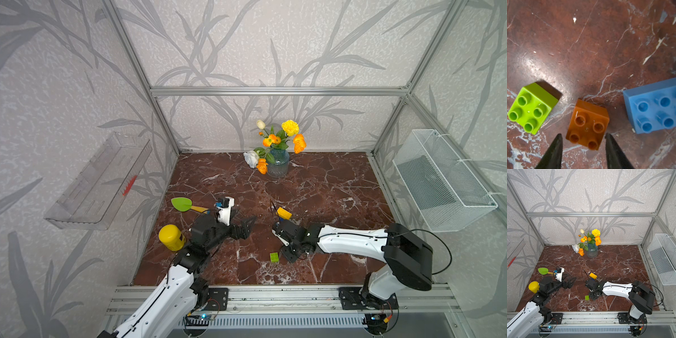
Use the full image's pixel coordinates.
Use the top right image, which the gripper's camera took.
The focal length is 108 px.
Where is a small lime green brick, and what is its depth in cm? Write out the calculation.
Location: (531, 107)
Endpoints: (516, 97), (546, 117)
Size in pixels = √((546 - 516)² + (117 - 97)²) = 36 px
True size ≈ 3.0 cm
Depth = focal length · true size / size in pixels = 108 · 3.0 / 36 = 9.0 cm
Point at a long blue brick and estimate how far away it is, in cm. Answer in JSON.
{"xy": [672, 103], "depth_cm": 8.4}
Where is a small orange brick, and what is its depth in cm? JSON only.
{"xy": [587, 124], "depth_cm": 9.2}
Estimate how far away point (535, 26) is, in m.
0.104
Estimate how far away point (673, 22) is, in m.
0.093
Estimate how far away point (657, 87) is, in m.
0.088
